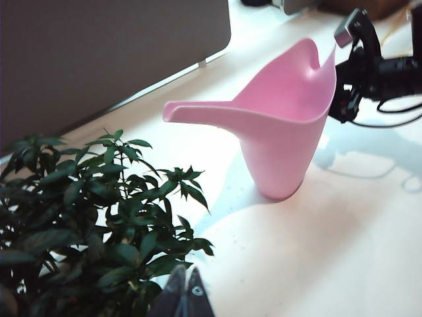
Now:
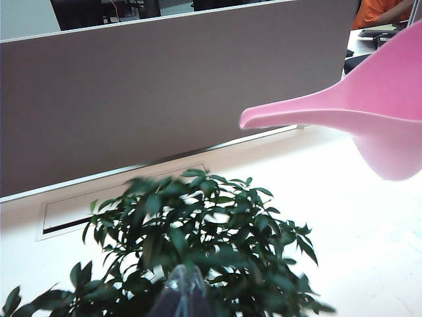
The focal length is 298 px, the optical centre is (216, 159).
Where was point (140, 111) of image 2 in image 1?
[8, 84]
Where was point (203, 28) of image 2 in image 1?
out of view
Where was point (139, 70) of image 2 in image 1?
out of view
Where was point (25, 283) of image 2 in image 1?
out of view
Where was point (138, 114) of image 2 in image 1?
[7, 88]
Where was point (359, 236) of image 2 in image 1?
hidden
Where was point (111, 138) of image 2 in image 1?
out of view
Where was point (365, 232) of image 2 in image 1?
hidden
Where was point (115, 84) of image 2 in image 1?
out of view
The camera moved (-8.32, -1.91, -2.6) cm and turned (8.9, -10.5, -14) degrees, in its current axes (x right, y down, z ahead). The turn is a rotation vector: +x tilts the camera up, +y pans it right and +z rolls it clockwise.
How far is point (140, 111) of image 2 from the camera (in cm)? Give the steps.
Same point in image 1: (8, 84)
Lens distortion: small
Corrected for the turn = (8, 84) rotated by (-8.9, 10.5, 14) degrees = (101, 101)
Disparity in x = 101 - 140 = -39 px
Pixels from centre = 101 - 216 = -115 px
Depth = (focal length * move right - pixels from centre * move ahead) / disparity = (298 * (-8.32) - (-115) * (-2.6)) / (-39) = (-2479.36 - 299) / (-39) = -2778.36 / (-39) = 71.2 cm
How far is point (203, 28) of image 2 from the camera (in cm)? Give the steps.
Same point in image 1: out of view, so can't triangulate
Depth by eye ~ 64.8 cm
